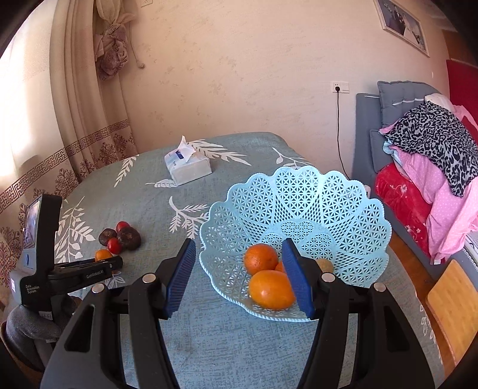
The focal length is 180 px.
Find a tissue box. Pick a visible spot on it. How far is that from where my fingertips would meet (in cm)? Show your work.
Where the fingertips would meet: at (238, 246), depth ≈ 12.9 cm
Tissue box: at (196, 166), depth ≈ 40.9 cm
Ahead = object depth − fingertip depth = 40.9 − 12.9 = 28.0 cm
Right of the fingertips ≈ -9.2 cm
Down from the fingertips ≈ -10.3 cm
Total distance = √(ahead² + right² + down²) = √(28.0² + (-9.2)² + (-10.3)²) = 31.2 cm
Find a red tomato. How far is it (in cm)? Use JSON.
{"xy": [115, 247], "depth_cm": 24.8}
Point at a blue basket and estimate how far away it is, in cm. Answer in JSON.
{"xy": [327, 215], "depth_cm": 24.0}
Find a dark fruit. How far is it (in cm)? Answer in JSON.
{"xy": [107, 234], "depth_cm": 26.7}
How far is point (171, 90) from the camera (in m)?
0.997
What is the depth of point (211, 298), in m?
0.183
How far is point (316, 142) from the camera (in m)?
1.286
